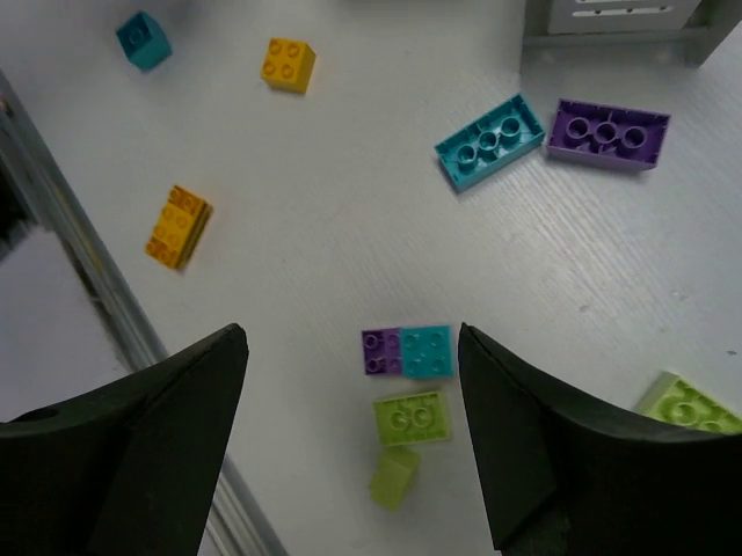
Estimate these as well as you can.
Sweeping a vertical line from the image's left edge toward its right, would it reach the purple brick located at x=611, y=138 before the lime green brick located at x=408, y=419?
1: yes
2: no
2

Turned a quarter turn clockwise, would the purple brick located at x=611, y=138 sit above the lime green brick located at x=408, y=419 in the picture?
1: no
2: yes
1

